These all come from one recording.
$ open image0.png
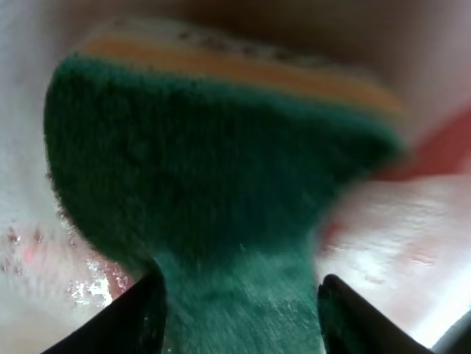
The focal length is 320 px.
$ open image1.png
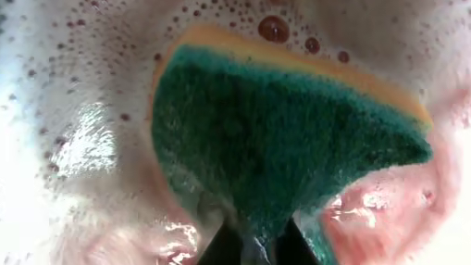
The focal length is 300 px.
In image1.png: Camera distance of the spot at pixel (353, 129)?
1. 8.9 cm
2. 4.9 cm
1. 8.9 cm
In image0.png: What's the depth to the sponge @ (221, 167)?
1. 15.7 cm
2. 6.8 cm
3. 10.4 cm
2. 6.8 cm
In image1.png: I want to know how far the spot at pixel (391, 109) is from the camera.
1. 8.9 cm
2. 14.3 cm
1. 8.9 cm
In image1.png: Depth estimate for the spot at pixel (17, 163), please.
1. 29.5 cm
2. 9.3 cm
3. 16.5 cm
2. 9.3 cm
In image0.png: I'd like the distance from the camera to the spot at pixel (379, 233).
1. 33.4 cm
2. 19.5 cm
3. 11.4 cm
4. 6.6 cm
3. 11.4 cm
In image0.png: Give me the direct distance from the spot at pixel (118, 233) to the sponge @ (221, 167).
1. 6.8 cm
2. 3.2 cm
2. 3.2 cm
